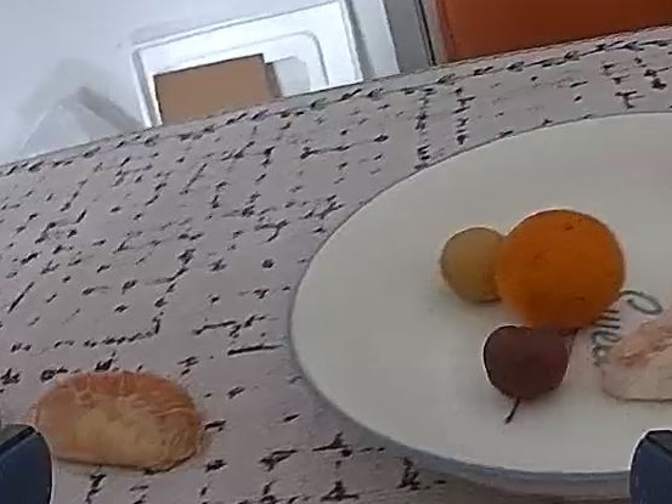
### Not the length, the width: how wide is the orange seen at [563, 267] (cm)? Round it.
4 centimeters.

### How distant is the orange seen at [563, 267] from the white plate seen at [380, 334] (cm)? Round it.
7 centimeters.

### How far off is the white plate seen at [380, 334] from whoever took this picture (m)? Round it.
0.30 meters.

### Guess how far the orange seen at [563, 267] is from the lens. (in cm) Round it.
29 centimeters.

